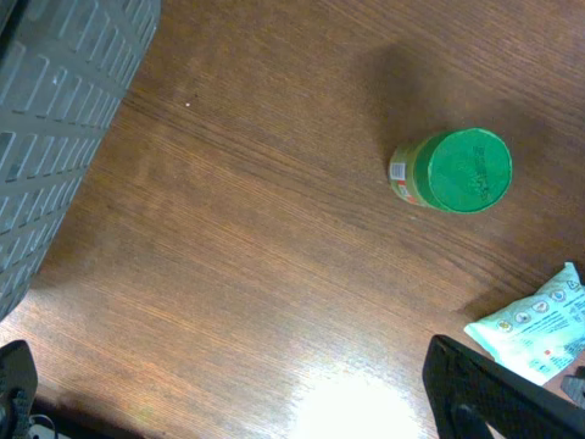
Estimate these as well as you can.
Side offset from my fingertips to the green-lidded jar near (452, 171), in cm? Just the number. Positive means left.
-16.9
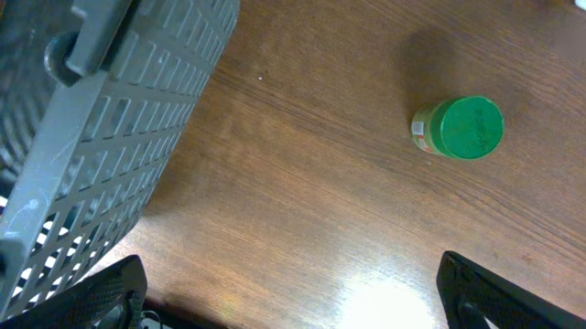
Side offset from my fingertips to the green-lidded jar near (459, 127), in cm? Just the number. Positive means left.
-16.9
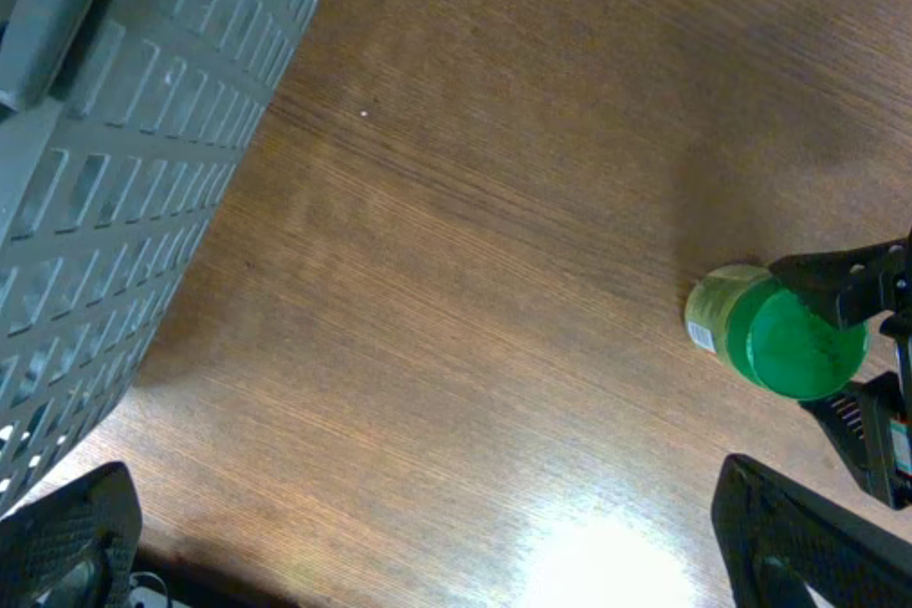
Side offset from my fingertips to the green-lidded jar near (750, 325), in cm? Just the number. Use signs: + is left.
-16.9
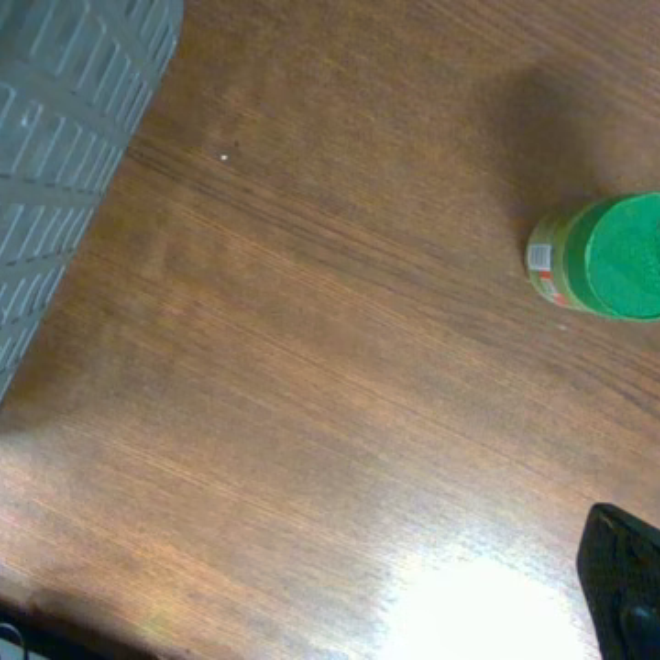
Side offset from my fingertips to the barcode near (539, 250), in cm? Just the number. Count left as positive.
-15.0
